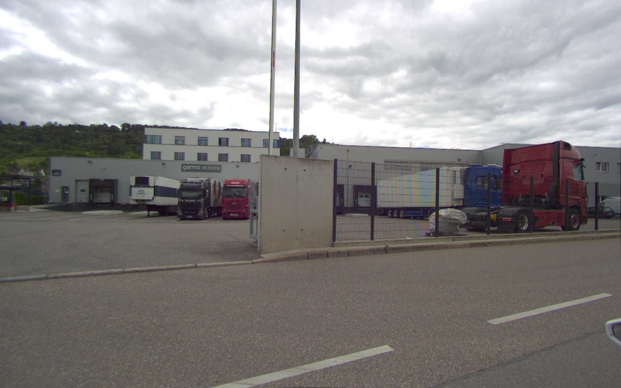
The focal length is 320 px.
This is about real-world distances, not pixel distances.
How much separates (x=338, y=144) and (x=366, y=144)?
435 centimetres

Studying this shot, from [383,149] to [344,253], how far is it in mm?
43394

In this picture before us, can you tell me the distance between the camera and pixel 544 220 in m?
13.4

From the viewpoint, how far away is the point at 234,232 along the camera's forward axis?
10.8 m

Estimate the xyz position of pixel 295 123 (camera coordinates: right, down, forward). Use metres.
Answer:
(-0.45, -1.85, 8.40)

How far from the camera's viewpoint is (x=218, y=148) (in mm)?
75707

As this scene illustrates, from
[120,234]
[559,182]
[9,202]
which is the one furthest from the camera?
[9,202]

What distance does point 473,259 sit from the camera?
7.48 meters

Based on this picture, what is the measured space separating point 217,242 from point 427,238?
20.0 ft

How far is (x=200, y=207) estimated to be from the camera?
29.7 m

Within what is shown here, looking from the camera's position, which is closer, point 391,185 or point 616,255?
point 616,255

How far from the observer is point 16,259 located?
19.5 feet

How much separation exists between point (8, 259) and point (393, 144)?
47831 millimetres

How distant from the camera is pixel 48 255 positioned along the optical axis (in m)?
6.29

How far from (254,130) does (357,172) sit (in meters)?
37.0

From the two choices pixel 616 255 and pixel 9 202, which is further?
pixel 9 202

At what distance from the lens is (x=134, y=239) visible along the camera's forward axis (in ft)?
28.2

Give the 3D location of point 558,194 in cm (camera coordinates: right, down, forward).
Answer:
(1066, -9, 1385)

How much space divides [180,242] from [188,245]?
0.83m

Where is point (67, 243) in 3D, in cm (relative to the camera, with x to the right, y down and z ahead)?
(-590, 110, 766)

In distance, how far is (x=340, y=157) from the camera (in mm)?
48325

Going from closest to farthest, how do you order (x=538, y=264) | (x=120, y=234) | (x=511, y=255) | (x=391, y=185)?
(x=538, y=264)
(x=511, y=255)
(x=120, y=234)
(x=391, y=185)

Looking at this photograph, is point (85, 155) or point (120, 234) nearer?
point (120, 234)
